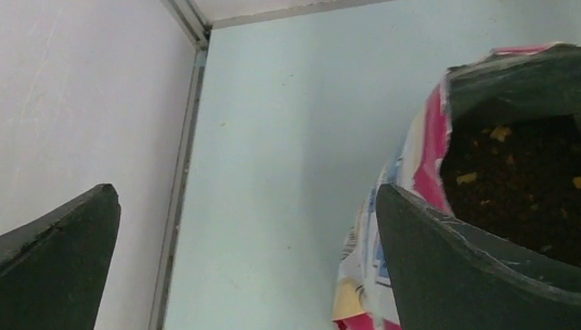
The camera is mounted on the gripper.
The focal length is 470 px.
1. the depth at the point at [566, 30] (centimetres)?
Looks like 55.5 cm.
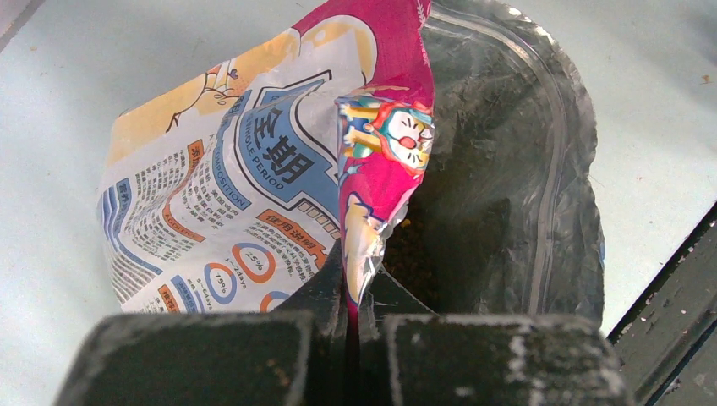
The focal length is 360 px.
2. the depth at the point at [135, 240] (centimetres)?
Looks like 20.8 cm.
